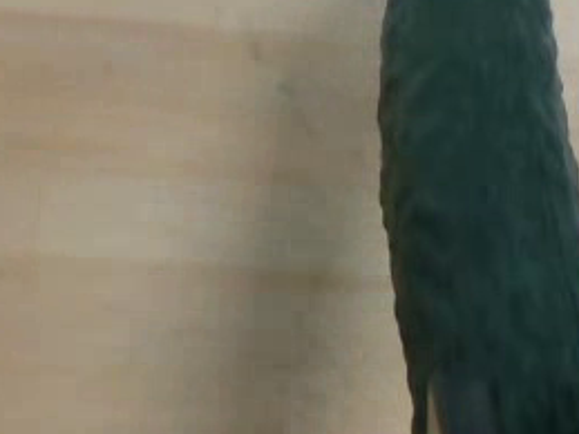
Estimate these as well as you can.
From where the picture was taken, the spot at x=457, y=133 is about 221 mm away.
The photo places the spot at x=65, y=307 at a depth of 329 mm.
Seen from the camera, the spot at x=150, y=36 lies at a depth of 370 mm.
